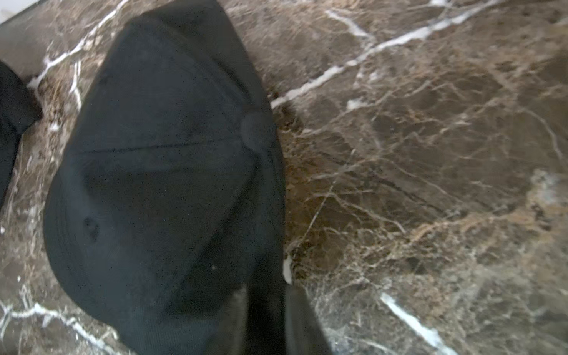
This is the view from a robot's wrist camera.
(1) Depth of pixel (x=83, y=342) from the viewer? Round it. Tell me briefly.
Solution: It's 21 centimetres away.
(2) Could you check if pixel (x=323, y=122) is closer to the camera than 30 centimetres? Yes or no?
Solution: yes
(3) How far from the camera would you say pixel (x=68, y=2) is? Round it. Tell me briefly.
Solution: 25 centimetres.
(4) Quick check: how far is pixel (x=502, y=65) from pixel (x=38, y=346)? Round it. Tell me briefly.
Solution: About 39 centimetres, straight-line.
(5) Please identify which of pixel (x=418, y=290) and pixel (x=38, y=346) is nearest the camera. Tell me briefly.
Solution: The nearer one is pixel (x=418, y=290).
(6) What distance separates pixel (x=438, y=282) from the camera? Round it. Tell me briefly.
Solution: Somewhere near 14 centimetres.
(7) Depth to pixel (x=502, y=65), please. Round it. Tell me briefly.
Solution: Its depth is about 14 centimetres.
